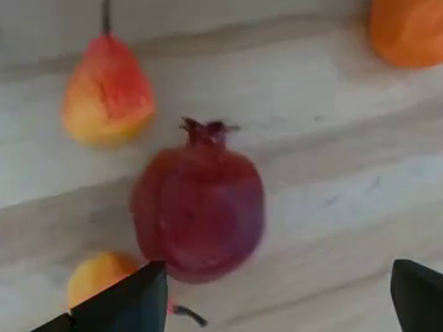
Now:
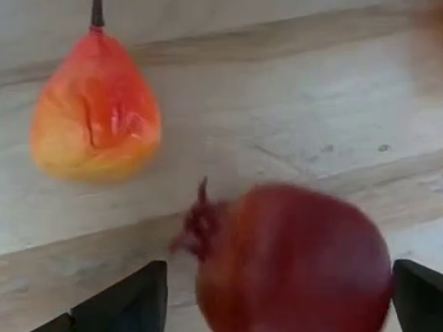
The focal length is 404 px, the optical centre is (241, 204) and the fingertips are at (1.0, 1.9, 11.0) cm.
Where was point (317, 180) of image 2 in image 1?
[269, 143]
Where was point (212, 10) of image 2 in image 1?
[189, 16]
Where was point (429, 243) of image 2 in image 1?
[353, 190]
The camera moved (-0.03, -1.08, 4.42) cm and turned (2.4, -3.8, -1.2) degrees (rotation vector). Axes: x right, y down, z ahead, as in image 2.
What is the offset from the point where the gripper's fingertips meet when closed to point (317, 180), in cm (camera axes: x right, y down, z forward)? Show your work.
Same point in image 1: (269, 143)
Lens distortion: small
Corrected for the turn = (269, 143) rotated by (-2.4, 3.8, 1.2) degrees = (297, 161)
Parallax in x = 297 - 317 = -20 px
Pixels from centre = 297 - 241 = 56 px
Depth = (focal length × move right - pixels from centre × move ahead) / parallax = (404 × (-0.03) - 56 × 4.42) / (-20) = (-12.12 - 247.52) / (-20) = -259.64 / (-20) = 13.0 cm
Right of the camera = (x - centre x) × depth / focal length = (317 - 241) × 13.0 / 404 = 2.4 cm
Down from the camera = (y - centre y) × depth / focal length = (180 - 204) × 13.0 / 404 = -0.8 cm
From the fingertips = (right, down, depth) - fingertips = (2.4, -0.8, 13.0) - (1.0, 1.9, 11.0) = (1.4, -2.7, 2.0) cm
Between the fingers? no
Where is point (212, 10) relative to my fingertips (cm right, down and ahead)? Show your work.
Same point in image 1: (189, 16)
Lens distortion: small
Corrected for the turn = (189, 16) rotated by (-2.4, 3.8, 1.2) degrees = (220, 37)
Parallax in y = 37 - 10 = 27 px
Pixels from centre = 37 - 204 = -167 px
Depth = (focal length × move down - pixels from centre × move ahead) / parallax = (404 × (-1.08) - (-167) × 4.42) / 27 = (-436.32 - (-738.14)) / 27 = 301.82 / 27 = 11.2 cm
Right of the camera = (x - centre x) × depth / focal length = (212 - 241) × 11.2 / 404 = -0.8 cm
Down from the camera = (y - centre y) × depth / focal length = (10 - 204) × 11.2 / 404 = -5.4 cm
From the fingertips = (right, down, depth) - fingertips = (-0.8, -5.4, 11.2) - (1.0, 1.9, 11.0) = (-1.8, -7.3, 0.2) cm
Between the fingers? no
